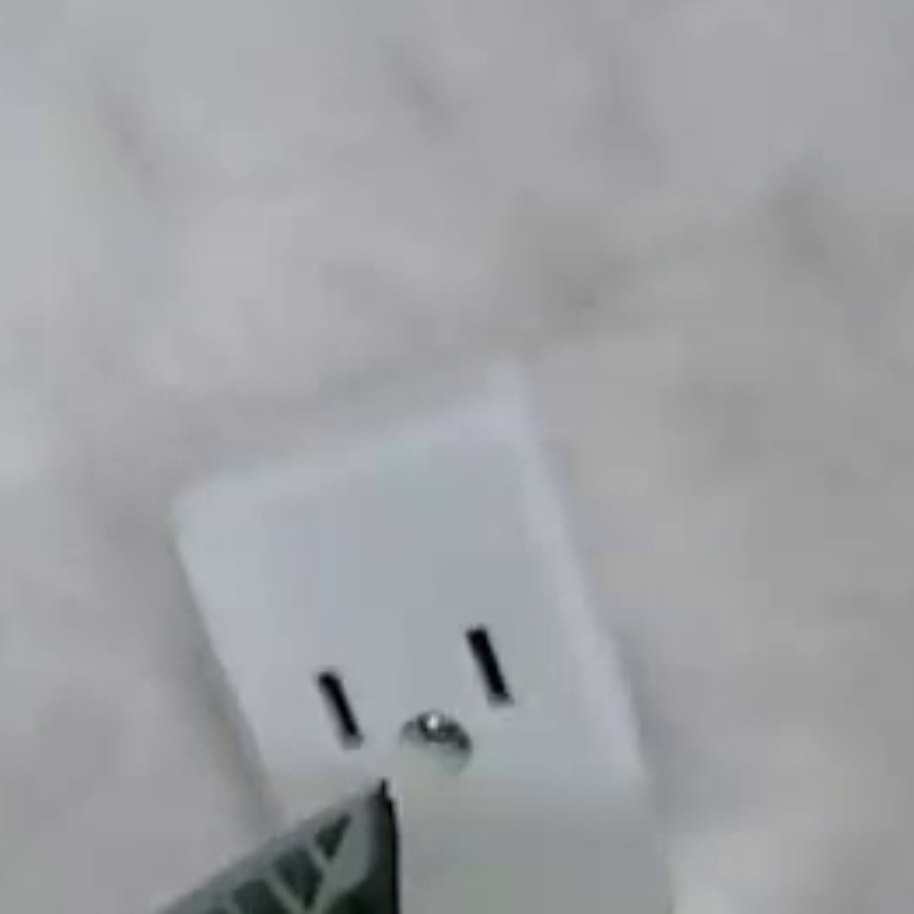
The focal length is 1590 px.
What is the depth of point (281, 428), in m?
0.135
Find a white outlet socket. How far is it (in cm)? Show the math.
Pixel: (390, 579)
Edges: (262, 768), (613, 649)
Size in pixels = √((613 - 262)² + (768 - 649)²) = 371 px
Real size ≈ 3.3 cm
Depth = focal length × real size / size in pixels = 1590 × 3.3 / 371 = 14.1 cm
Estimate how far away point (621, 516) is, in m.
0.137
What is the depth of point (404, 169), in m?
0.127
